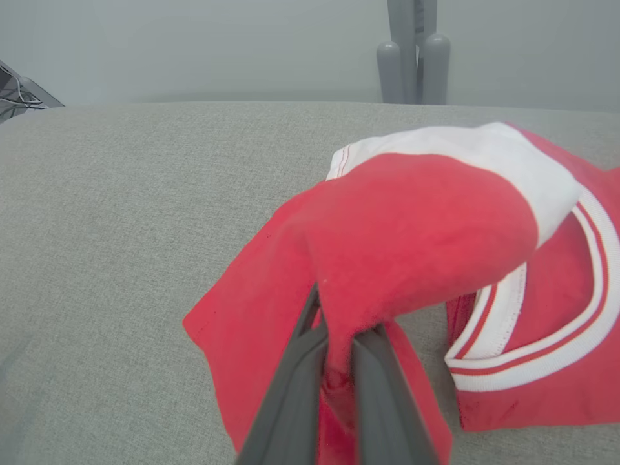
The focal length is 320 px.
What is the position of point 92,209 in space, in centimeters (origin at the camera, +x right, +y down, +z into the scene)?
(-21.8, -2.2, 33.6)

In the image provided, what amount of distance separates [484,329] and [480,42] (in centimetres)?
47.8

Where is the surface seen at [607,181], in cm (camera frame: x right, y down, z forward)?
(17.4, -3.0, 17.3)

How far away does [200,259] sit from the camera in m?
0.26

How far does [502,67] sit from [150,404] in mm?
613

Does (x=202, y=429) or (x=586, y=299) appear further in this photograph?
(x=202, y=429)

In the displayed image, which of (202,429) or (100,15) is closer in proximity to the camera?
(202,429)

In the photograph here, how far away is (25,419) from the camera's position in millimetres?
254

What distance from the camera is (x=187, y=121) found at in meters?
0.38

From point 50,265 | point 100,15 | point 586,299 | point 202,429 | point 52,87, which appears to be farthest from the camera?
point 52,87

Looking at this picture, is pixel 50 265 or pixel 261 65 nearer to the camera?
pixel 50 265

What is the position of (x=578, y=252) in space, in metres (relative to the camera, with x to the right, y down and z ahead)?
(0.146, 0.011, 0.160)

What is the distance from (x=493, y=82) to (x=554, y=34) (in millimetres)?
102

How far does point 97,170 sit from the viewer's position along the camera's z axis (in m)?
0.37

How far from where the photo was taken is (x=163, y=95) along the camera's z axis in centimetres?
79.0

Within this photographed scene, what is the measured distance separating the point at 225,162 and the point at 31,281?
21.9 centimetres

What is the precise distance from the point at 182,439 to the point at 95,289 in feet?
0.51

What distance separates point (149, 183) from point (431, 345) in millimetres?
297

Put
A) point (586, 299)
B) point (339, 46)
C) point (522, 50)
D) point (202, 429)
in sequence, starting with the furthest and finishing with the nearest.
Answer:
point (339, 46) > point (522, 50) > point (202, 429) > point (586, 299)

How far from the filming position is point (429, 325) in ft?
0.62

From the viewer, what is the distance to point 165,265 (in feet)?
0.89

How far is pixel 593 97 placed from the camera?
0.47 m

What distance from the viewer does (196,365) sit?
0.22 metres
